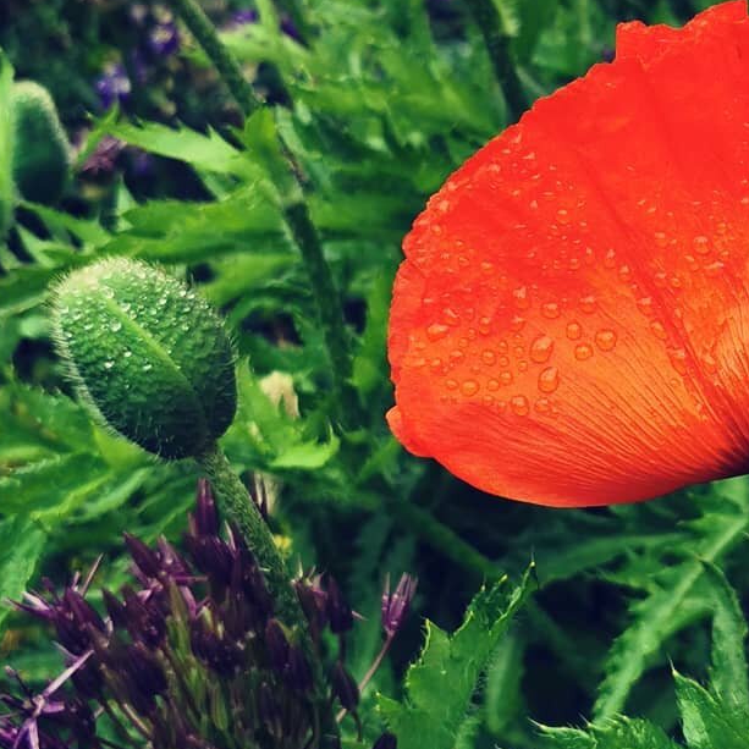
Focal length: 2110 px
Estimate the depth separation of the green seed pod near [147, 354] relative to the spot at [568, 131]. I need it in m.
approx. 0.073 m
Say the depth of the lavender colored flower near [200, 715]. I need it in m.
approx. 0.379 m
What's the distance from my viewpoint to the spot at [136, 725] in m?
approx. 0.384 m
